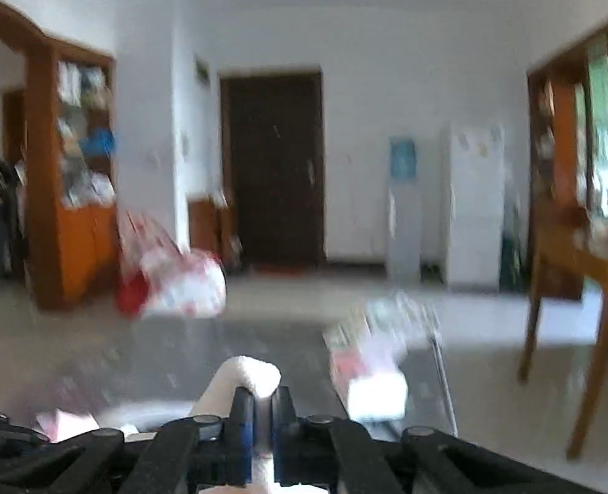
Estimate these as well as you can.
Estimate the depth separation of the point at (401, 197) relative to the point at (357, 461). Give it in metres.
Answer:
4.16
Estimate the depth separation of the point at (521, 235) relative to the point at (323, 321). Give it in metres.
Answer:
2.96
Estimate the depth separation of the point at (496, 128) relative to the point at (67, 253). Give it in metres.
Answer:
0.49
